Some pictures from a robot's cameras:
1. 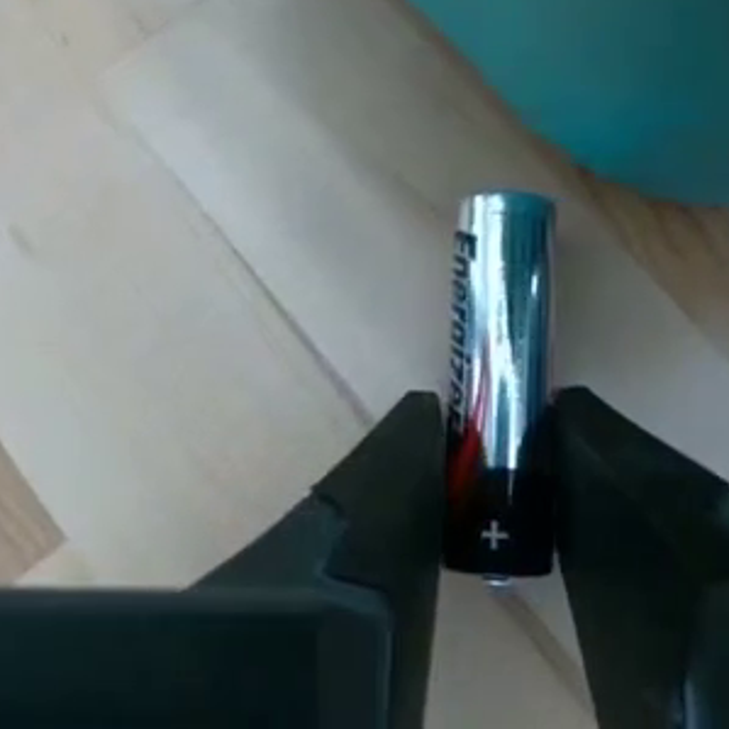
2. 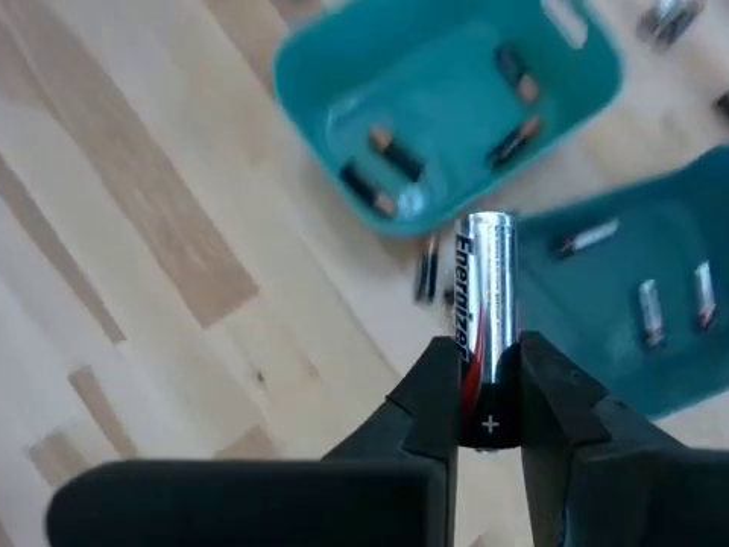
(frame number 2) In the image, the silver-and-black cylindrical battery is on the right.
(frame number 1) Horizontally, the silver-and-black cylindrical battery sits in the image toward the right.
